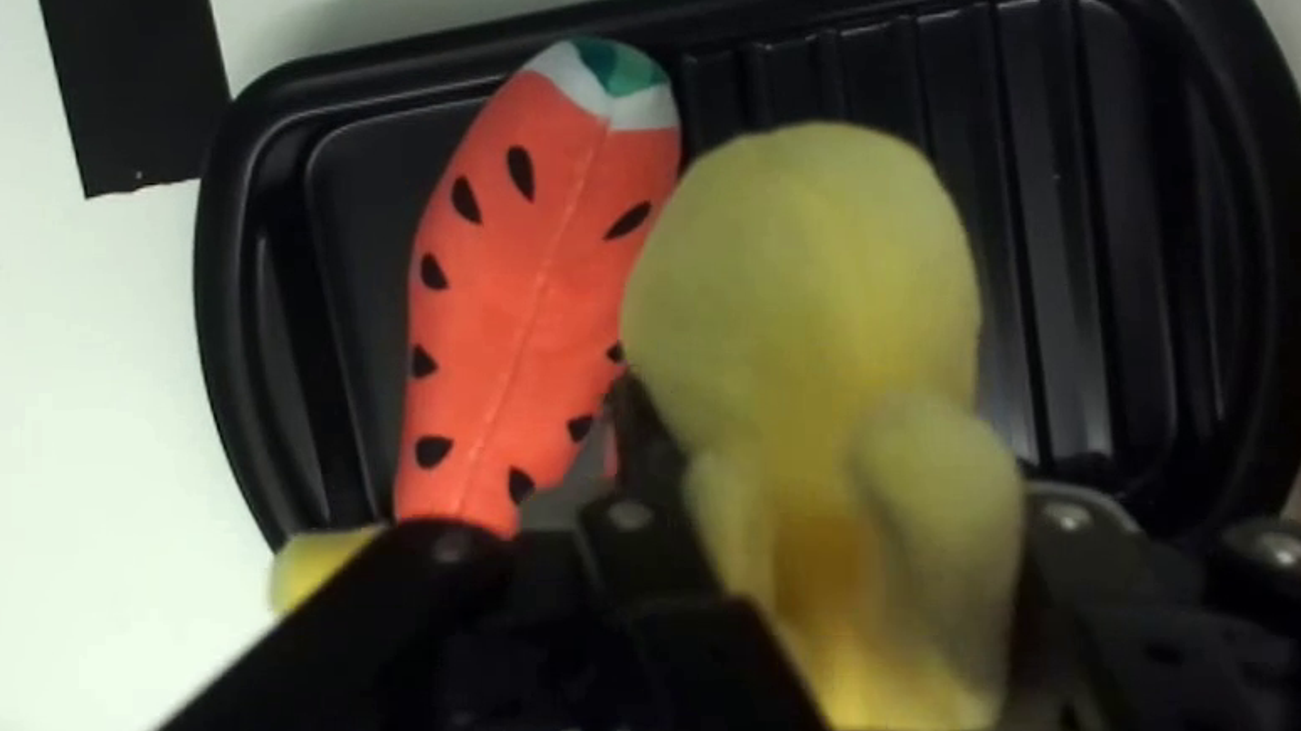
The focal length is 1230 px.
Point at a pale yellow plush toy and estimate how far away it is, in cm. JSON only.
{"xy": [800, 293], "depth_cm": 15.0}
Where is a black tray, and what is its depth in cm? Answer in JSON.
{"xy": [1048, 41], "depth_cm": 28.4}
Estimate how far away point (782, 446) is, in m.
0.141
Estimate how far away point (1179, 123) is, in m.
0.270
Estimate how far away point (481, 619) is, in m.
0.115
